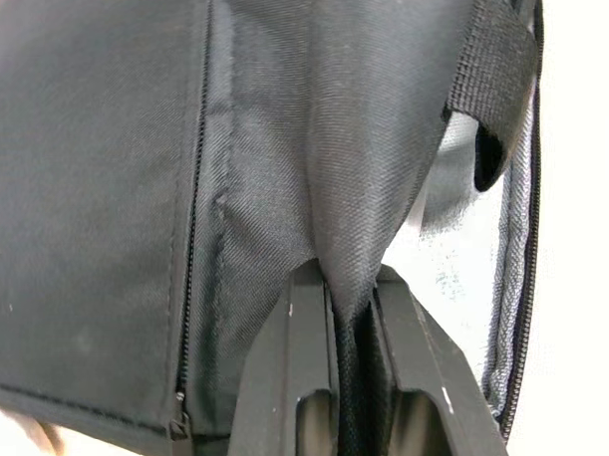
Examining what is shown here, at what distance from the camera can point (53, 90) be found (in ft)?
0.514

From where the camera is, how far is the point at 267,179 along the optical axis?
4.15 inches

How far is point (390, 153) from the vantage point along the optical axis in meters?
0.081

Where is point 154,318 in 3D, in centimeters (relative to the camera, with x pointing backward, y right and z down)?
(-11.0, -4.2, 2.5)

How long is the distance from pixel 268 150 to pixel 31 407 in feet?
0.403

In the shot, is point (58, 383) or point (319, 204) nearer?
point (319, 204)

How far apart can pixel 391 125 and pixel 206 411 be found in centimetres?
8.1

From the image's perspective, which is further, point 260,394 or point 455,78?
point 455,78

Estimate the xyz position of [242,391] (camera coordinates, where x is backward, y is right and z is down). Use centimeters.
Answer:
(-6.1, -1.0, 2.6)

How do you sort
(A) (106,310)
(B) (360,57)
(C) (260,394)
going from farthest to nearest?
(A) (106,310), (B) (360,57), (C) (260,394)

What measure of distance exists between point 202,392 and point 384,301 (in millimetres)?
55

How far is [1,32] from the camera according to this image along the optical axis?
0.188 m

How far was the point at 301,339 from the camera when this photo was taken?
6.6 centimetres

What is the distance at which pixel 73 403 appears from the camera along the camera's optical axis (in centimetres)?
12.7

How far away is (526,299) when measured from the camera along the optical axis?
0.333 feet

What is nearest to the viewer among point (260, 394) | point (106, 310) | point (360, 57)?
point (260, 394)

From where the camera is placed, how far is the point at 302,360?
0.207 ft

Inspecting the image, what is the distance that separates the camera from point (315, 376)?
0.201 feet

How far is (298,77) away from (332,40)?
1.9 centimetres

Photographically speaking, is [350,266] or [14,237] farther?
[14,237]

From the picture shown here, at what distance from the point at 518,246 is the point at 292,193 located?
6.2cm

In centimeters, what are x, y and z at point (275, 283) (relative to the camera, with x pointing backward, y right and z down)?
(-9.9, -0.7, 1.4)

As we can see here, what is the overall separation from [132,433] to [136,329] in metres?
0.029
